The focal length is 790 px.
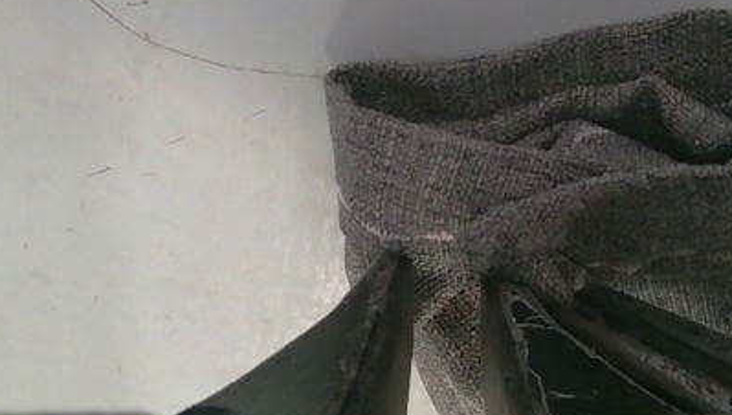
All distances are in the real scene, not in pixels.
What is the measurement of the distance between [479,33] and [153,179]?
0.072 m

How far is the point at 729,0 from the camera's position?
0.133 metres

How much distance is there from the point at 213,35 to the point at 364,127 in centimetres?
3.3

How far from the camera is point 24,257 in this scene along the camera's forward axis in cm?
18.0

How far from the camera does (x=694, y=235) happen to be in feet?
0.399

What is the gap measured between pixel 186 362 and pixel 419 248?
8.9 cm

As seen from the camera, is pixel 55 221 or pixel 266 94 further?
pixel 55 221

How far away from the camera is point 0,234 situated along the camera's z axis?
0.578ft

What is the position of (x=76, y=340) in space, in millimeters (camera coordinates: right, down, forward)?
(-68, 32, 197)

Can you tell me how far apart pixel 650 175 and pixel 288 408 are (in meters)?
0.067

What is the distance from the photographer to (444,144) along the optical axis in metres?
0.127

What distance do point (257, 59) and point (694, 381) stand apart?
0.092 metres

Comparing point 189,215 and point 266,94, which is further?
point 189,215

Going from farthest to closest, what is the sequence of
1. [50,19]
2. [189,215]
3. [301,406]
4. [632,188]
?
[189,215] > [50,19] > [632,188] > [301,406]

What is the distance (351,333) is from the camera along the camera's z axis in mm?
104

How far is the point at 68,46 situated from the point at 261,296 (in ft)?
0.226

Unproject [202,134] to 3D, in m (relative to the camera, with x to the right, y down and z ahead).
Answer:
(-0.031, -0.014, 0.157)

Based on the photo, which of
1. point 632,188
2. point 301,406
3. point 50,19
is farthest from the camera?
point 50,19

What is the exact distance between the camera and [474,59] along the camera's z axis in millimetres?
142

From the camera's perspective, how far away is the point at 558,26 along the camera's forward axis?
0.453 feet

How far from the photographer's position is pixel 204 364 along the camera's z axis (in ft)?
0.659

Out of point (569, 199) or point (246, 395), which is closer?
point (246, 395)

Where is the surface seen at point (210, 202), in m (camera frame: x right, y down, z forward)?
(-0.032, -0.001, 0.168)
